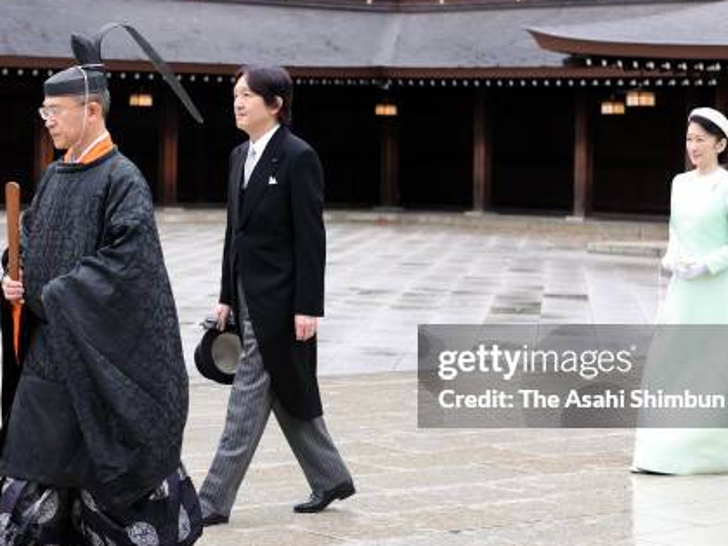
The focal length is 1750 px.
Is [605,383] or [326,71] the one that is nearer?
[605,383]

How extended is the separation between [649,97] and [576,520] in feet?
70.1

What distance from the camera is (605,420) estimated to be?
31.7 feet

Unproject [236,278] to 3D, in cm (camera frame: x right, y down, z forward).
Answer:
(-50, 2, 679)

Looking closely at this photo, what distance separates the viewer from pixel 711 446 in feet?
25.5

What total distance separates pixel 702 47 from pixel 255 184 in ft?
54.1

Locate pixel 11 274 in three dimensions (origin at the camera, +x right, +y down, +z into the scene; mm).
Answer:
(-1119, 6, 5514)

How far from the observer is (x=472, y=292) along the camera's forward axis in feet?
58.9

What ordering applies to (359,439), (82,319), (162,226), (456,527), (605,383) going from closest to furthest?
(82,319)
(456,527)
(359,439)
(605,383)
(162,226)

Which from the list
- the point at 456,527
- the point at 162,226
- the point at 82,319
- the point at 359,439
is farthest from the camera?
the point at 162,226

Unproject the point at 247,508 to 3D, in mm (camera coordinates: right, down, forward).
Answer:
(-469, 946, 7000)

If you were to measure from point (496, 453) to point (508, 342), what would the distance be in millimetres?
4732

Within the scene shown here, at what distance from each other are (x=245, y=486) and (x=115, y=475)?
218 cm

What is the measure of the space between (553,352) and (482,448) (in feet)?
12.9

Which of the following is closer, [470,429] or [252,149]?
[252,149]

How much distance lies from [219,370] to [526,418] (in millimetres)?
3186

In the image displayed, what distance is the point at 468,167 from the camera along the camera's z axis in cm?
3211

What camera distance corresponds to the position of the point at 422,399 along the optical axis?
1040 centimetres

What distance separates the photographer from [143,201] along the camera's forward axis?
5542 mm

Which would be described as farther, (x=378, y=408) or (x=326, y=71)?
(x=326, y=71)

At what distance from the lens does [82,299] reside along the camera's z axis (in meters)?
5.38

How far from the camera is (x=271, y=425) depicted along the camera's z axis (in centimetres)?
934

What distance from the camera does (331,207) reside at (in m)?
32.6
